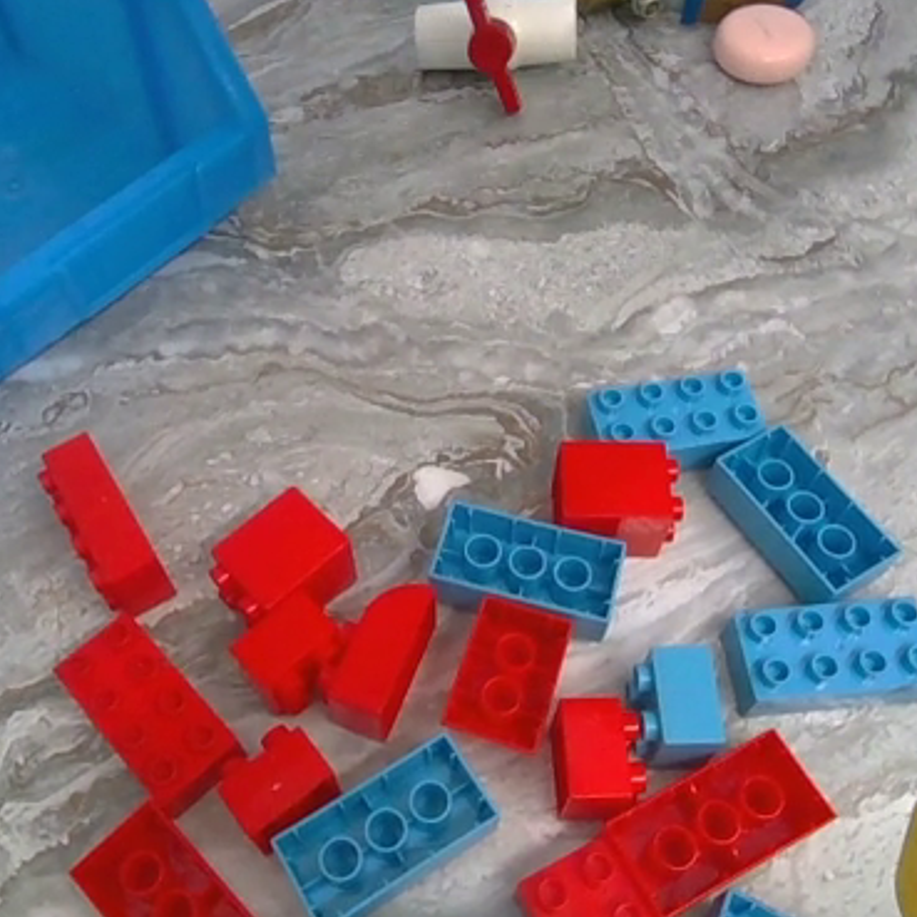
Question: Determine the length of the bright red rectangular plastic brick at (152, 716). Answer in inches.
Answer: 2.6 in

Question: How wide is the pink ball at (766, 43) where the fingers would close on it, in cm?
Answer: 4.9 cm

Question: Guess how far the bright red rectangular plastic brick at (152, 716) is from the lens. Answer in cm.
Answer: 32.0 cm

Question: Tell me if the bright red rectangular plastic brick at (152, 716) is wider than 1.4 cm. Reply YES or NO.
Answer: YES

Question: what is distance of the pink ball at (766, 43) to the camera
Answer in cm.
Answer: 48.8 cm

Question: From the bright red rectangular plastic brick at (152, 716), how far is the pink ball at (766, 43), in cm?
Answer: 43.3 cm

